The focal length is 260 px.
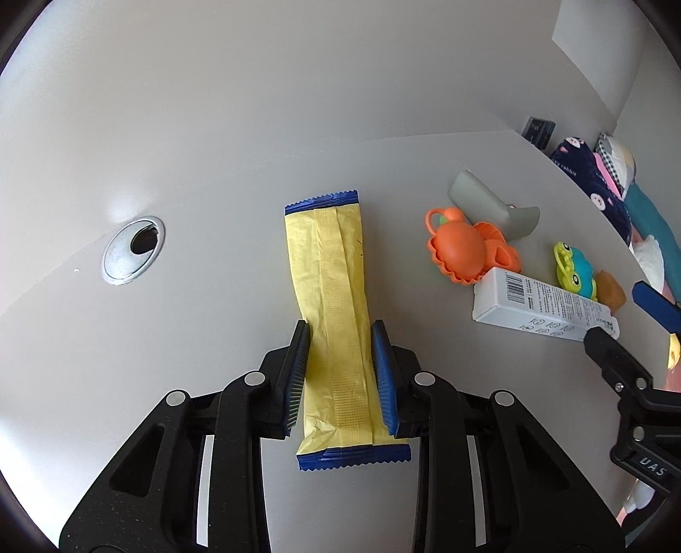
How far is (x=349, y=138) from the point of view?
0.772 ft

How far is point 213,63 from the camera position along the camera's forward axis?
120mm

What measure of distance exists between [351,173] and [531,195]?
217mm

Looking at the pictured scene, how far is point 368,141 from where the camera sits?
249 mm

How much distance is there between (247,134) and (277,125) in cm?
2.6

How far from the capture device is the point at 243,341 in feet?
0.42

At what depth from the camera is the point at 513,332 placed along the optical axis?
0.14 metres

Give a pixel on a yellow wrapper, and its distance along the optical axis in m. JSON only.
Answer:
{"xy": [330, 306], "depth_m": 0.121}

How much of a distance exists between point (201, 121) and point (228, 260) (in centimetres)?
10.9

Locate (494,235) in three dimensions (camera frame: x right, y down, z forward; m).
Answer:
(0.107, -0.025, 0.161)

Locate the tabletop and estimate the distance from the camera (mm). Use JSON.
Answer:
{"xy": [170, 340], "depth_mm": 123}

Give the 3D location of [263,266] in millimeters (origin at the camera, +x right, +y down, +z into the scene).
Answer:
(-48, -3, 156)

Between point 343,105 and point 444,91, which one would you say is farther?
point 444,91

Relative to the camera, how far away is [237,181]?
0.20 m

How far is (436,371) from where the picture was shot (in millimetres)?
129

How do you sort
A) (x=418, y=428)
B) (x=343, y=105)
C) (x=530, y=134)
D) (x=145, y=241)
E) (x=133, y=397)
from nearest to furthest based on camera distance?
(x=418, y=428) → (x=133, y=397) → (x=145, y=241) → (x=343, y=105) → (x=530, y=134)

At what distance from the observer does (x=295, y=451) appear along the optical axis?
0.334 feet

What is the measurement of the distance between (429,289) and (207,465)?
0.534 feet

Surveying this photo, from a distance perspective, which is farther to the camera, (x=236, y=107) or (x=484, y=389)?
(x=236, y=107)
